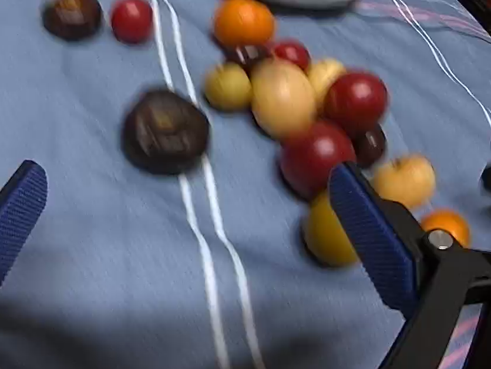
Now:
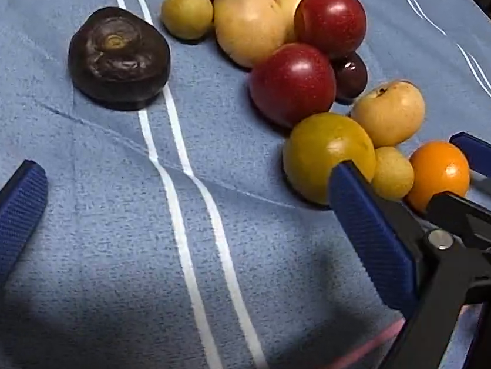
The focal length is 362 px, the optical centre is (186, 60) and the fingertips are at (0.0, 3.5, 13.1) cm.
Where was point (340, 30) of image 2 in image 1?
[363, 112]
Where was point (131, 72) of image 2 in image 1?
[175, 147]
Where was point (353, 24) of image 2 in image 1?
[375, 107]
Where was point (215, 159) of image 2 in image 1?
[245, 225]
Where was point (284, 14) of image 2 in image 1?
[315, 90]
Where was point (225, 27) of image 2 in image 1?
[261, 104]
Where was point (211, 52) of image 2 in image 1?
[246, 124]
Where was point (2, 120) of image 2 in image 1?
[60, 183]
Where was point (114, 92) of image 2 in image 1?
[160, 165]
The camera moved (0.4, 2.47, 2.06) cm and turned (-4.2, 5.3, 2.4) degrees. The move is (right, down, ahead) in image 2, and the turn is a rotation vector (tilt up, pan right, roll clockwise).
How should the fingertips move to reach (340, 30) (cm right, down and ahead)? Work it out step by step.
In image 1: (363, 112)
Lens distortion: too large to triangulate
Depth by eye ≈ 16.5 cm
Right of the camera ≈ 7.5 cm
Down from the camera ≈ -1.4 cm
Offset = (right, down, depth) - fingertips = (7.5, -1.4, 16.5) - (0.0, 3.5, 13.1) = (7.5, -4.9, 3.4) cm
Between the fingers? no
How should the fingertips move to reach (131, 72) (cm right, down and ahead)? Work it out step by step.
In image 1: (175, 147)
Lens distortion: small
Corrected for the turn = (175, 147) rotated by (4.2, -5.3, -2.4) degrees = (145, 121)
Shift in y = 121 - 72 = 49 px
Pixels from centre = 121 - 60 = 61 px
Depth = (focal length * move down - pixels from centre * move ahead) / shift = (362 * 2.47 - 61 * 2.06) / 49 = (894.14 - 125.66) / 49 = 768.48 / 49 = 15.7 cm
Right of the camera = (x - centre x) * depth / focal length = (131 - 186) * 15.7 / 362 = -2.4 cm
Down from the camera = (y - centre y) * depth / focal length = (72 - 60) * 15.7 / 362 = 0.5 cm
Offset = (right, down, depth) - fingertips = (-2.4, 0.5, 15.7) - (0.0, 3.5, 13.1) = (-2.4, -3.0, 2.6) cm
Between the fingers? no
